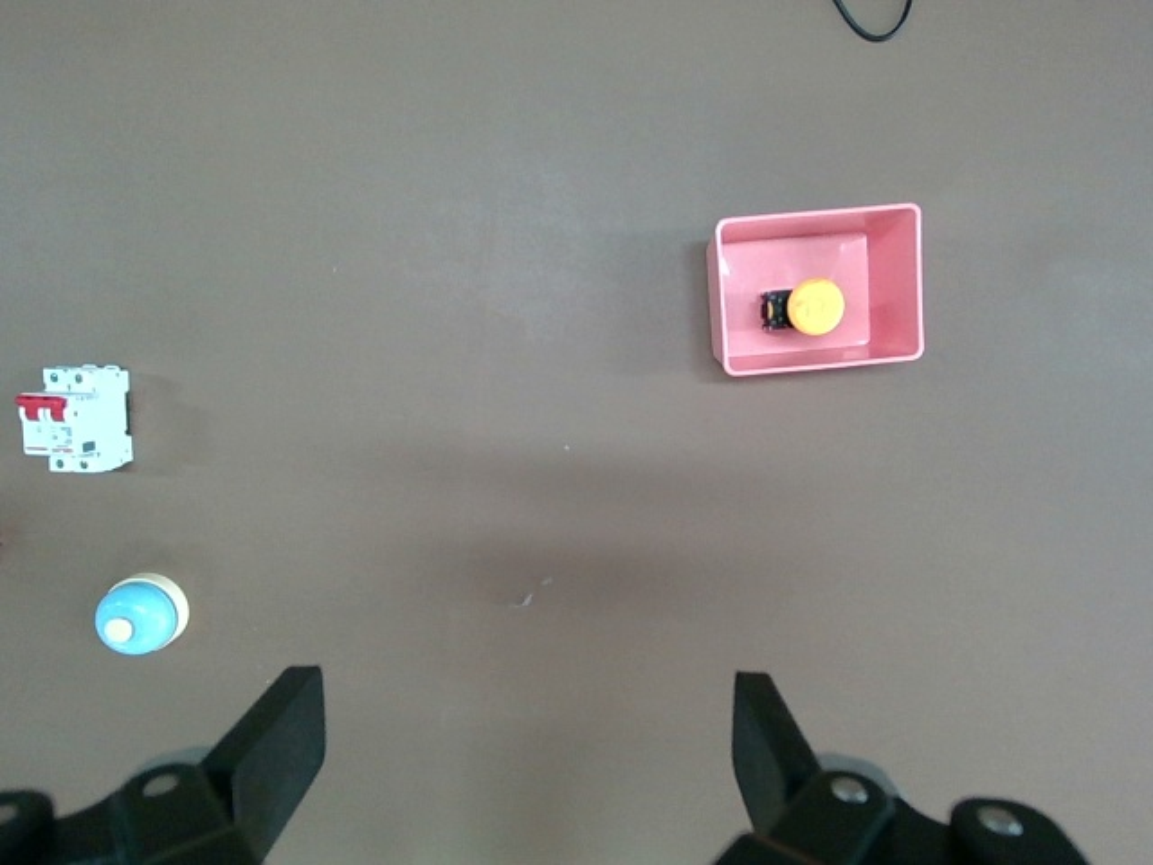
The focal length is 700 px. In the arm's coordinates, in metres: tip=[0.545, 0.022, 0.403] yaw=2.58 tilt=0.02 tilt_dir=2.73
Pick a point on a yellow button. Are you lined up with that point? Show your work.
Yellow button: at (815, 301)
Where the gripper would land: (554, 452)
Gap right in the image ≈ 0.181 m
Gap up in the image ≈ 0.112 m
Image right, in the arm's axes = (cos(yaw), sin(yaw)) = (cos(2.58), sin(2.58)) = (-0.846, 0.533)
Image up, in the arm's axes = (-sin(yaw), cos(yaw)) = (-0.533, -0.846)
Move = gap right · image right + gap up · image up = 0.181 · (-0.846, 0.533) + 0.112 · (-0.533, -0.846) = (-0.213, 0.002) m
New position = tip + move = (0.545, 0.022) + (-0.213, 0.002) = (0.332, 0.024) m
Distance to move = √((-0.213)² + 0.002²) = 0.213 m
Lined up (within 0.02 m)? 0.213 ≥ 0.02, so no
